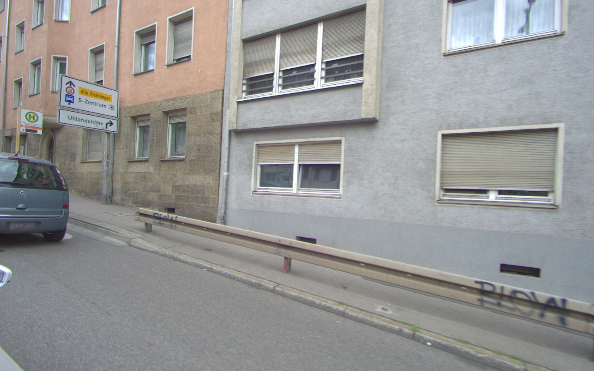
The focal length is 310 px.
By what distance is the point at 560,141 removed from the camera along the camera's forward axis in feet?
16.0

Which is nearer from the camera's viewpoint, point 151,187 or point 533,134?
point 533,134

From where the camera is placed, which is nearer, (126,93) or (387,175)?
(387,175)

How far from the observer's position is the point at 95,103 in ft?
34.7

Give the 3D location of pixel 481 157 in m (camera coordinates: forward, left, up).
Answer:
(5.51, -3.32, 0.63)

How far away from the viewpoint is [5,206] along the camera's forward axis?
4694mm

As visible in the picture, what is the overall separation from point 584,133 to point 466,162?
1646 millimetres

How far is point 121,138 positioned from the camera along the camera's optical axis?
36.8 ft

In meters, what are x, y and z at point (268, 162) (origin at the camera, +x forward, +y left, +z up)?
(8.01, 0.80, 0.79)

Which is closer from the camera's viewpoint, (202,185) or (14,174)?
(14,174)

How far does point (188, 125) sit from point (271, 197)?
377cm

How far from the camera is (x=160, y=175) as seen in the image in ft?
33.0

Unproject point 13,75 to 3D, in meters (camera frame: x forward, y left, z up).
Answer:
(17.00, 15.84, 6.35)

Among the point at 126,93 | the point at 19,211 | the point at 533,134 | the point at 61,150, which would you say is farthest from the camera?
the point at 61,150

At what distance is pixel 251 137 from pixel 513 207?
19.5 ft

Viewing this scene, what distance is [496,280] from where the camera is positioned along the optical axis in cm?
527

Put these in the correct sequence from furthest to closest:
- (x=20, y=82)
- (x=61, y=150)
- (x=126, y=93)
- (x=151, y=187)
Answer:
(x=20, y=82) → (x=61, y=150) → (x=126, y=93) → (x=151, y=187)

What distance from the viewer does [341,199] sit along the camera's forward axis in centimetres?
678

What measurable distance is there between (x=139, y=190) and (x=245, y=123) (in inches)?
203

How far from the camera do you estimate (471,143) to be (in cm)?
562

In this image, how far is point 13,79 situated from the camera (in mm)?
16987

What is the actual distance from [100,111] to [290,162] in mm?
7694

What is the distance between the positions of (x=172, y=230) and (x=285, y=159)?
332 cm
